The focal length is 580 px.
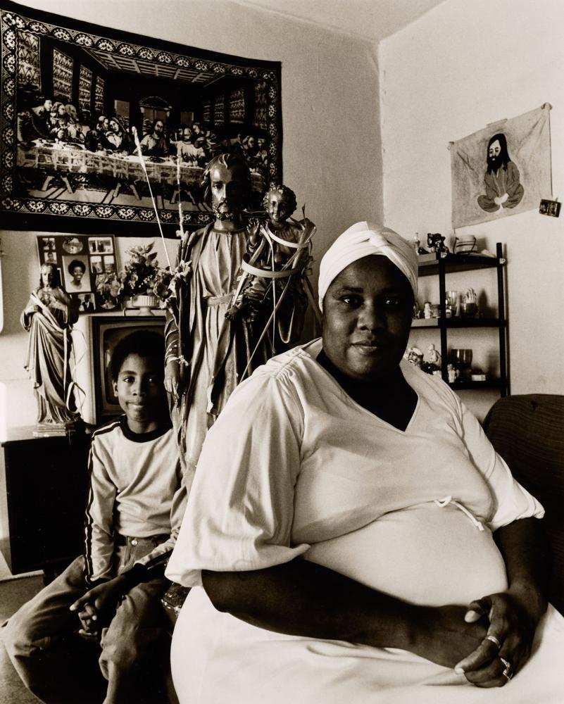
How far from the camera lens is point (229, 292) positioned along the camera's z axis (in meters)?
2.49

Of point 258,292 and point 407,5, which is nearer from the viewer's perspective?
point 258,292

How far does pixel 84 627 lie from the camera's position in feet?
6.04

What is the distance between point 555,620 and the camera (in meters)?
1.12

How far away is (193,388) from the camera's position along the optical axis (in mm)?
2479

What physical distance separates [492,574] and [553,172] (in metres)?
2.62

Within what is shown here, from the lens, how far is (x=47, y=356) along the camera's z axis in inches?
115

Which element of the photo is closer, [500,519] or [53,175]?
[500,519]

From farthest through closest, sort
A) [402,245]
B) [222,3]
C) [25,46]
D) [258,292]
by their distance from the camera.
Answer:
1. [222,3]
2. [25,46]
3. [258,292]
4. [402,245]

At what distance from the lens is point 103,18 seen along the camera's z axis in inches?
129

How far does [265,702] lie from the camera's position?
36.8 inches

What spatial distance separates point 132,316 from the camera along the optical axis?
10.7 feet

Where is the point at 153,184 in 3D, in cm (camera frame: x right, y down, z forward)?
(-76, -99, 345)

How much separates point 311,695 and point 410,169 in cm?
376

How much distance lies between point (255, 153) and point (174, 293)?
1701 mm

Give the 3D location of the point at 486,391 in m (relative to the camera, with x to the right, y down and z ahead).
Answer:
(1.25, 0.24, 3.57)

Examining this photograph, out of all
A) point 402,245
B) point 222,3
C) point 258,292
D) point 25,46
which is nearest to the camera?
point 402,245

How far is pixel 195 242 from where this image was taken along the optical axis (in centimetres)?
252

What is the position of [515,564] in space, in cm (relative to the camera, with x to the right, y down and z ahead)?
(47, 43, 117)

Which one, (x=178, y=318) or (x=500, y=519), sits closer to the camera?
(x=500, y=519)

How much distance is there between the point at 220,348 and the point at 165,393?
0.37 m

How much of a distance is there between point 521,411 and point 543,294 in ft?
3.71

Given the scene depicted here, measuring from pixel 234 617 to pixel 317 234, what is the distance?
3292mm
